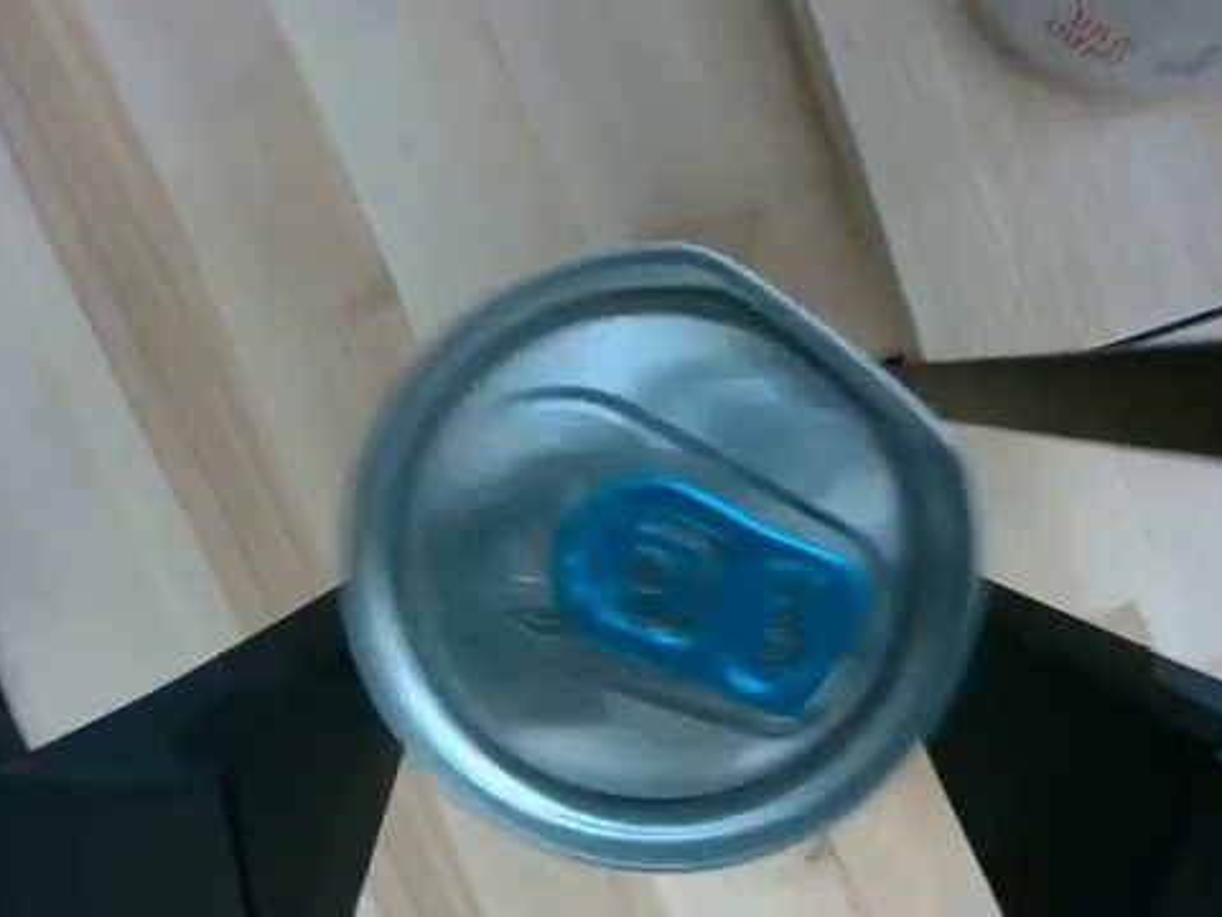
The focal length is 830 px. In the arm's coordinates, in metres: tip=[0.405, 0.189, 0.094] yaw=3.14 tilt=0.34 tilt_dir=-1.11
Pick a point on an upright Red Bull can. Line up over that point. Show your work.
Upright Red Bull can: at (658, 546)
Where the gripper would land: (677, 600)
Offset right in the image ≈ 0.000 m
Offset up in the image ≈ 0.013 m
Image right, in the arm's axes = (cos(yaw), sin(yaw)) = (cos(3.14), sin(3.14)) = (-1.000, 0.002)
Image up, in the arm's axes = (-sin(yaw), cos(yaw)) = (-0.002, -1.000)
Move = offset right × image right + offset up × image up = 0.000 × (-1.000, 0.002) + 0.013 × (-0.002, -1.000) = (0.000, -0.013) m
New position = tip + move = (0.405, 0.189) + (0.000, -0.013) = (0.405, 0.176) m
Distance to move = √(0.000² + (-0.013)²) = 0.013 m
Lined up before the move (within 0.02 m)? 0.013 < 0.02, so yes
